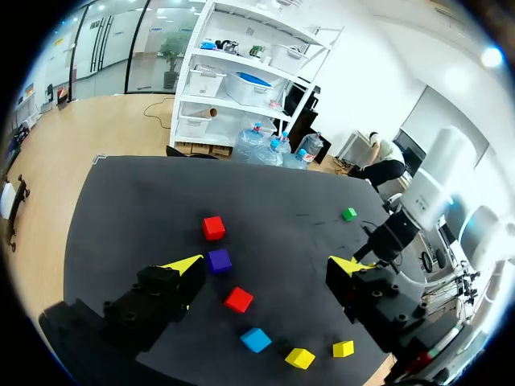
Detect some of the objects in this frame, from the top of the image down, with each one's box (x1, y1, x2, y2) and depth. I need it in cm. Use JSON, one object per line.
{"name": "clear plastic storage bin", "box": [270, 45, 308, 76], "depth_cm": 108.8}
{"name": "clear plastic storage bin", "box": [188, 69, 226, 97], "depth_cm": 106.7}
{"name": "clear plastic storage bin", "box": [225, 73, 274, 107], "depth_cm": 123.0}
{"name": "clear plastic storage bin", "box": [177, 110, 212, 138], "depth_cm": 131.4}
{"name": "large water bottle", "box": [232, 123, 264, 162], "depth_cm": 135.5}
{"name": "large water bottle", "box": [295, 133, 323, 163], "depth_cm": 203.2}
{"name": "large water bottle", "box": [248, 139, 282, 166], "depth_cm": 127.8}
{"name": "large water bottle", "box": [282, 149, 308, 170], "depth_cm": 143.7}
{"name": "green cube", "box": [342, 207, 357, 221], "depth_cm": 48.1}
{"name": "red cube", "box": [203, 216, 225, 241], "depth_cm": 27.0}
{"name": "purple cube", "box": [208, 249, 232, 273], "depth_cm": 23.8}
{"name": "red cube", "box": [224, 287, 253, 314], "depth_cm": 20.8}

